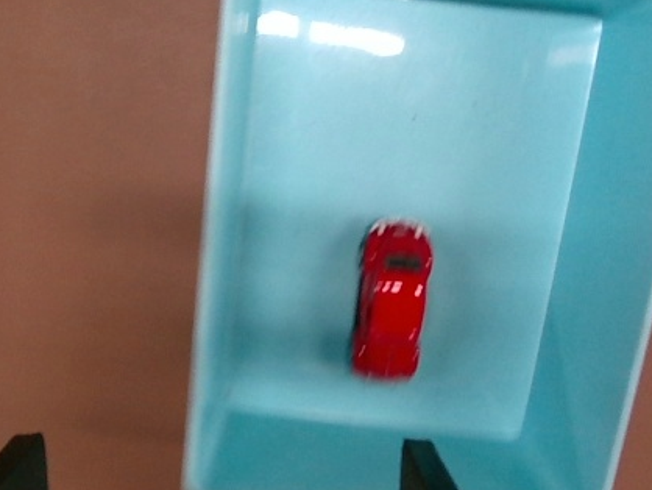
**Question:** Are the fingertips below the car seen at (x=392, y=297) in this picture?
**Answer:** Yes.

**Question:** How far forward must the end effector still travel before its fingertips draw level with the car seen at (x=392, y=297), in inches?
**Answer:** I'd say 8.0 inches.

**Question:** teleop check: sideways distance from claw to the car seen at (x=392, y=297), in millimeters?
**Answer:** About 87 millimeters to the right, I think.

